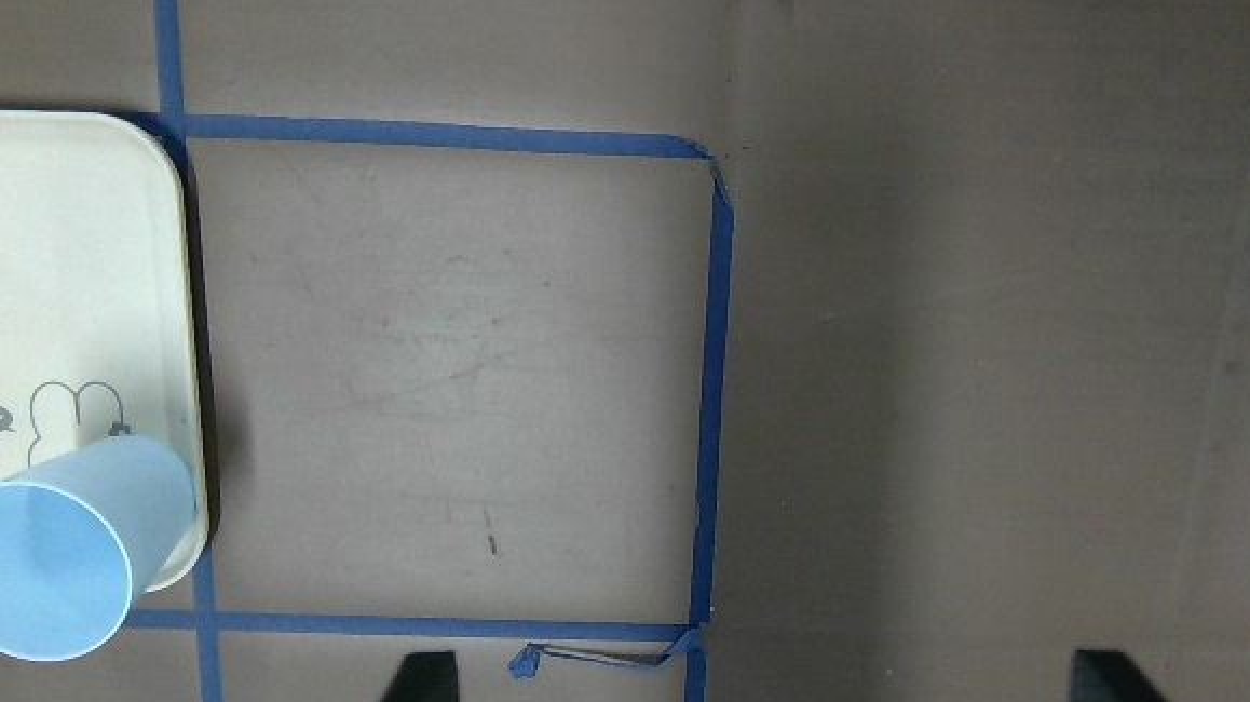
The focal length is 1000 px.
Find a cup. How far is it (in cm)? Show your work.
Pixel: (74, 538)
Endpoints: (98, 441), (98, 646)
Size in pixels = 646 − 441 = 205 px
Real size ≈ 8.8 cm
Distance from the camera = focal length × real size ÷ size in pixels = 1000 × 8.8 ÷ 205 = 42.9 cm
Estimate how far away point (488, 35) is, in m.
0.429
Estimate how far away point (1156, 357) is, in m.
0.473
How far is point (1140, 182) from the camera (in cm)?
45.3
